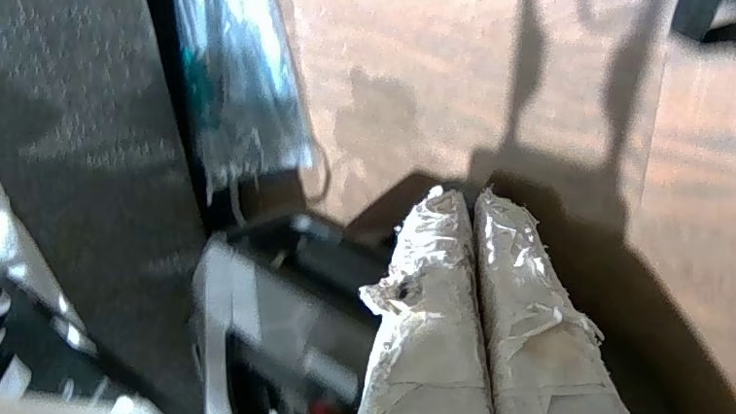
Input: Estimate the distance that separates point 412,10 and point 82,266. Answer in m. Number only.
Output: 0.503
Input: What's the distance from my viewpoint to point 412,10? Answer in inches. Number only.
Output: 24.3
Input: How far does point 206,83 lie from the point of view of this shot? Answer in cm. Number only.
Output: 80.3
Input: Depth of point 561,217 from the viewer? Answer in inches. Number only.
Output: 22.9
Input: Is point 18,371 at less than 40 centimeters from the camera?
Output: no
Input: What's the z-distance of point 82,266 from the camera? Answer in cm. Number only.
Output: 79.2
